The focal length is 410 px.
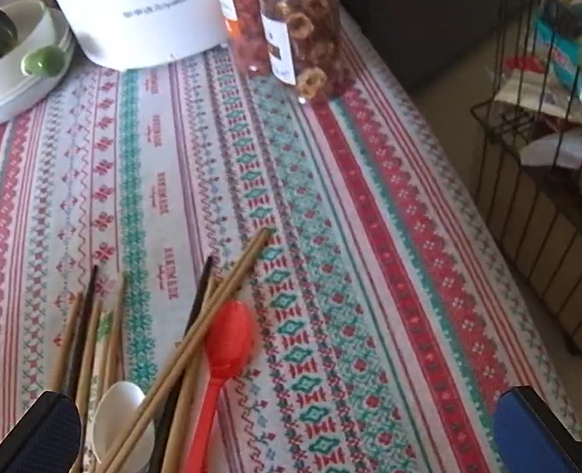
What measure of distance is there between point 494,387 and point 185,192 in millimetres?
252

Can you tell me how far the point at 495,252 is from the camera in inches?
11.87

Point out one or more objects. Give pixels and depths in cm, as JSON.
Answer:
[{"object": "red spoon", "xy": [216, 375], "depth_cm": 26.6}, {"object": "white spoon", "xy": [136, 459], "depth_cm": 24.0}]

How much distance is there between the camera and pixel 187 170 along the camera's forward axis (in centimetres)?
37.2

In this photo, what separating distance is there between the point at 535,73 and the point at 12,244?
519 millimetres

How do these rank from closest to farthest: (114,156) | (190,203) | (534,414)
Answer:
(534,414)
(190,203)
(114,156)

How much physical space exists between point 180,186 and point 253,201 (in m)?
0.062

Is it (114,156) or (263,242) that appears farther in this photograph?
(114,156)

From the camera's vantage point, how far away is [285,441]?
245 millimetres

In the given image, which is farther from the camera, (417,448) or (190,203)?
(190,203)

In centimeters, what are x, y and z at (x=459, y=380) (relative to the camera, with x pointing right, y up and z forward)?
(9.2, -7.8, 24.6)

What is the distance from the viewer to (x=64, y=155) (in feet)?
1.326

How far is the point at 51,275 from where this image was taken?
0.332 meters

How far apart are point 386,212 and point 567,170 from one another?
9.72 inches

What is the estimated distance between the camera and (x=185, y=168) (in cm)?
37.4

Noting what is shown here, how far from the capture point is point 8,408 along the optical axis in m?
0.272

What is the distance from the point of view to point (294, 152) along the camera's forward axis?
368 mm

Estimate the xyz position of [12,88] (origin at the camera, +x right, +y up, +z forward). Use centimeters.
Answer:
(-27.8, 14.8, 41.2)
